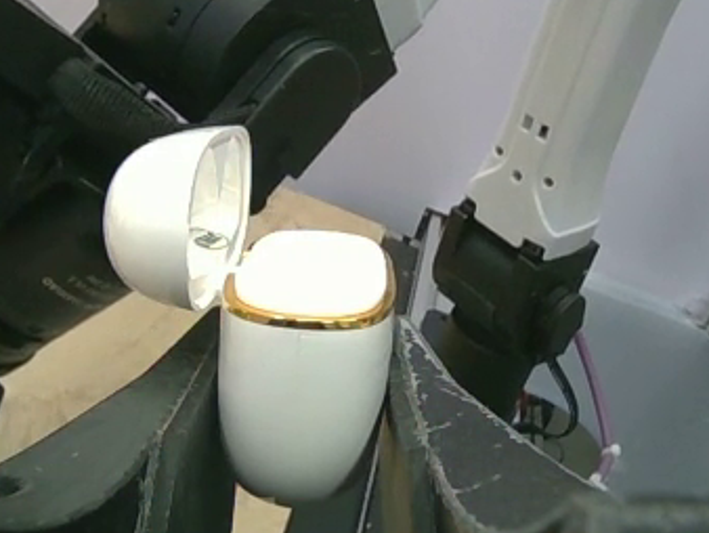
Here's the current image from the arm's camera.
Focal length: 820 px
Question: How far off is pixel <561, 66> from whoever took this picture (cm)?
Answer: 40.1 centimeters

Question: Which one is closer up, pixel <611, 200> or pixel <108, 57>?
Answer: pixel <108, 57>

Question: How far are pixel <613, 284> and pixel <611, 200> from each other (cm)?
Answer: 8.3 centimeters

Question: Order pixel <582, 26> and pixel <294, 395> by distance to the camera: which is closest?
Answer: pixel <294, 395>

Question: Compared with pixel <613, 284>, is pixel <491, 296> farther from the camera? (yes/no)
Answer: no

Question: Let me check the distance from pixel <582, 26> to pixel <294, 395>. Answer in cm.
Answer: 33.8 centimeters

